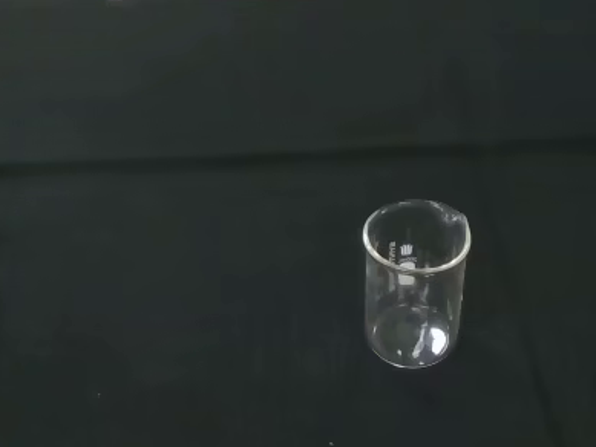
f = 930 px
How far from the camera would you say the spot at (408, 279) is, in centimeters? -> I'd say 57.6 centimeters.
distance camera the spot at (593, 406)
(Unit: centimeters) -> 60.4 centimeters or so.
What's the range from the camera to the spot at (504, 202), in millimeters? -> Maybe 751 millimeters.
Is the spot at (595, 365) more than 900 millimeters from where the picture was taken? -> no
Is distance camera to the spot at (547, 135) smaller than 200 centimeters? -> yes
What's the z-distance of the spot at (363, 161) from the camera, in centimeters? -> 79.4 centimeters, roughly.
